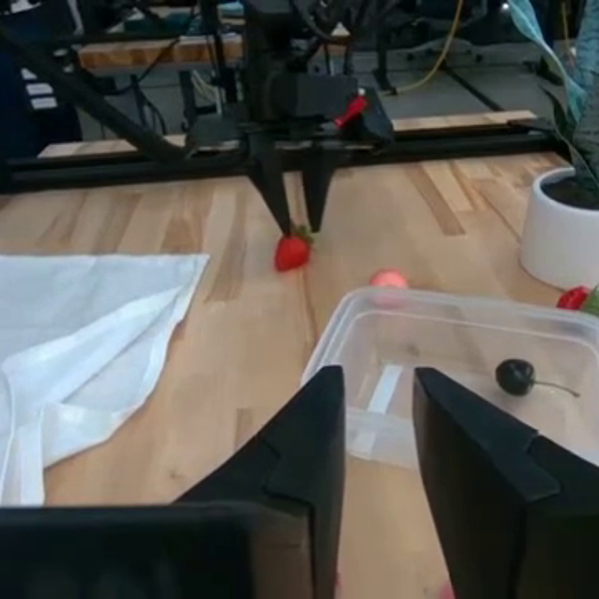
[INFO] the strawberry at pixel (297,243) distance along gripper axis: 38 cm
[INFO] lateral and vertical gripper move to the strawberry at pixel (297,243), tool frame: 5 cm left, then 7 cm down
